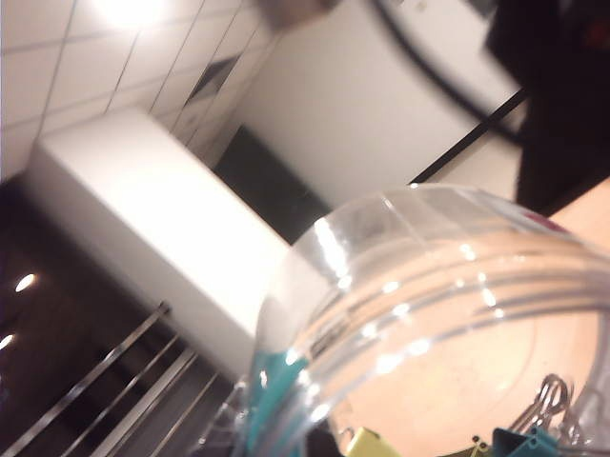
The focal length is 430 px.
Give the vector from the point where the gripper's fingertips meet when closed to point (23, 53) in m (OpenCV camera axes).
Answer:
(-1.214, -0.782, 1.731)

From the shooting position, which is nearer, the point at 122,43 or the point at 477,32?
the point at 122,43

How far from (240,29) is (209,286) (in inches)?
73.33

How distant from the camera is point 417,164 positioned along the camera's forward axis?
14.258 feet

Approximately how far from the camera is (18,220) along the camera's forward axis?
2.890 m

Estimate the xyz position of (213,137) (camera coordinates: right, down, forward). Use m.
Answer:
(-1.035, -0.962, 4.522)

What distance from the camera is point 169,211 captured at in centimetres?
279.4

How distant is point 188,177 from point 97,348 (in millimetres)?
1276

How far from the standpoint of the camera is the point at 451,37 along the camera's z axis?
365.6 cm

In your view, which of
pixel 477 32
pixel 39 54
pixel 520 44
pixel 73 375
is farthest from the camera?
pixel 477 32

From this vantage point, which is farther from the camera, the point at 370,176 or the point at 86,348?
the point at 370,176

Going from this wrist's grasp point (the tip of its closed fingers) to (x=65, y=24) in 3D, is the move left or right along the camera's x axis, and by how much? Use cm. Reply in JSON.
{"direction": "left", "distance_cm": 106.7}

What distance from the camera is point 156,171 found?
111.41 inches

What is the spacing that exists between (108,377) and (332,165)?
2.817 m

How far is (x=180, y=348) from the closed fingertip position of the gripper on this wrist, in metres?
3.347

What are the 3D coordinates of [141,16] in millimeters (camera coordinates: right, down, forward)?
(-885, -1100, 2244)

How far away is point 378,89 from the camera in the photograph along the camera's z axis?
12.989ft

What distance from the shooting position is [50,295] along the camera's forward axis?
9.249 feet

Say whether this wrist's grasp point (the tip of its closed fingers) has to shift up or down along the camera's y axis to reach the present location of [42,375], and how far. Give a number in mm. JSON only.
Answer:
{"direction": "down", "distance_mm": 843}

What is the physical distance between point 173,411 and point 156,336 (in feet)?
1.730

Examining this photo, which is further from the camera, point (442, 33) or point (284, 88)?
point (284, 88)

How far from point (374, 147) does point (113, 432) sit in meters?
3.224

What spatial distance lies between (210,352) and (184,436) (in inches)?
22.39

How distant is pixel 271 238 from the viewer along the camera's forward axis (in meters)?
3.325

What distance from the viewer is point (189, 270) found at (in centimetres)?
275.2

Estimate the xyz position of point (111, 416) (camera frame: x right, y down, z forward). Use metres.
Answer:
(-1.271, 1.178, 2.737)

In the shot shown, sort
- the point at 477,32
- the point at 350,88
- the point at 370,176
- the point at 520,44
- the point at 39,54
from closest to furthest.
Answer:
the point at 520,44, the point at 39,54, the point at 477,32, the point at 350,88, the point at 370,176
